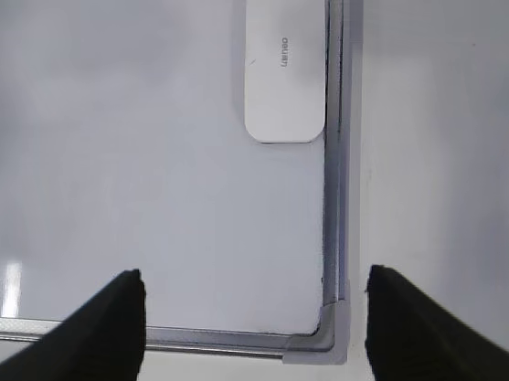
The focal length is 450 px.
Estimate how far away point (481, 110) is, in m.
0.363
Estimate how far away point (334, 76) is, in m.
0.366
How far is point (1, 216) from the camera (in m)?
0.380
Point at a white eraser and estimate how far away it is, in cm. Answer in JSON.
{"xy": [285, 78], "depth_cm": 35.2}
